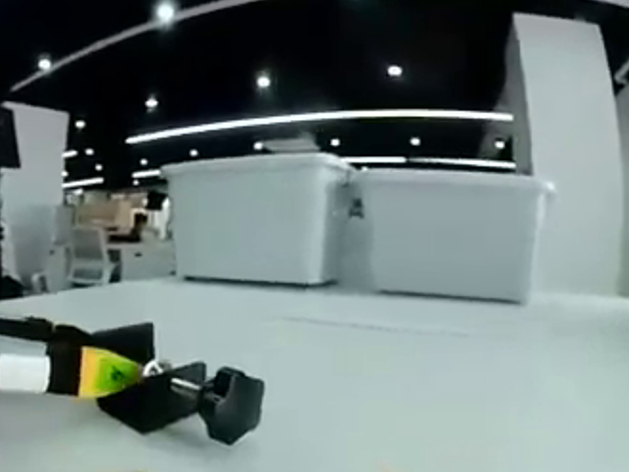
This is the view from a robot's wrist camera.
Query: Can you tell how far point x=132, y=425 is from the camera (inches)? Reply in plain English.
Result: In camera coordinates, point x=132, y=425 has a depth of 7.6 inches.
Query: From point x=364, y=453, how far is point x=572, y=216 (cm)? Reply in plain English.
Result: The 3D distance between point x=364, y=453 and point x=572, y=216 comes to 289.1 centimeters.
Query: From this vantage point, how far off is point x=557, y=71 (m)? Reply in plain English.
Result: In this image, the depth of point x=557, y=71 is roughly 2.463 meters.
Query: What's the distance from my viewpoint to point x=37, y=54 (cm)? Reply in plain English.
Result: Relative to the camera, point x=37, y=54 sits at a depth of 313.6 centimeters.
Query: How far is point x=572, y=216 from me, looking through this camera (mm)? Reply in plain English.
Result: Measured from the camera, point x=572, y=216 is 2427 millimeters away.
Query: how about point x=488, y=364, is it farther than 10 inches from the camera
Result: Yes.
